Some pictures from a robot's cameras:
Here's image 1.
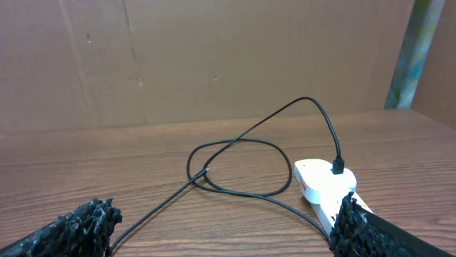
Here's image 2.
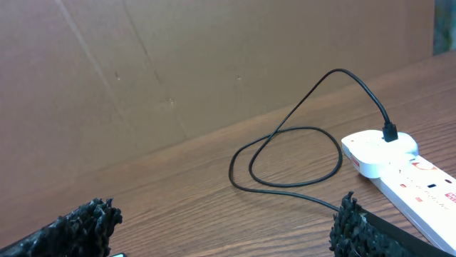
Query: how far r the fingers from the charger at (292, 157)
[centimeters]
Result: 34.3
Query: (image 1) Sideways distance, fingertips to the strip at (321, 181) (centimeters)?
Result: 12.3 right
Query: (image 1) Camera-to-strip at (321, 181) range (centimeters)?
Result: 30.0
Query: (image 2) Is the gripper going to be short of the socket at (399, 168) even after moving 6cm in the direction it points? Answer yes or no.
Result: Yes.
